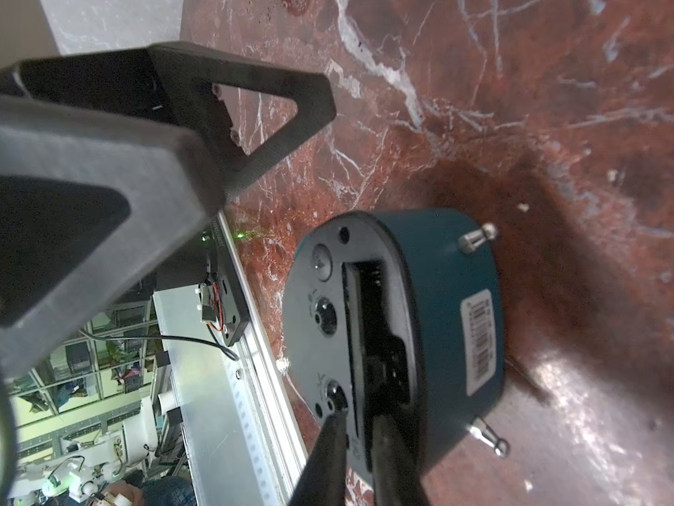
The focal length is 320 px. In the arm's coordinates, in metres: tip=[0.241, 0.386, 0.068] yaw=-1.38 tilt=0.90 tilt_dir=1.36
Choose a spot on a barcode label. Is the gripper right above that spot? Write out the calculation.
Barcode label: pixel (478, 328)
Spot straight below the gripper: (359, 427)
Error right in the image ≈ 0.017 m
Error up in the image ≈ 0.026 m
Image right, in the arm's axes = (cos(yaw), sin(yaw)) = (cos(-1.38), sin(-1.38)) = (0.190, -0.982)
Image up, in the arm's axes = (-sin(yaw), cos(yaw)) = (0.982, 0.190)
Move = error right · image right + error up · image up = 0.017 · (0.190, -0.982) + 0.026 · (0.982, 0.190) = (0.029, -0.012) m
Target = tip + move = (0.241, 0.386) + (0.029, -0.012) = (0.270, 0.374) m
Length of the move = √(0.029² + (-0.012)²) = 0.031 m
Lined up (within 0.02 m)? 0.031 ≥ 0.02, so no
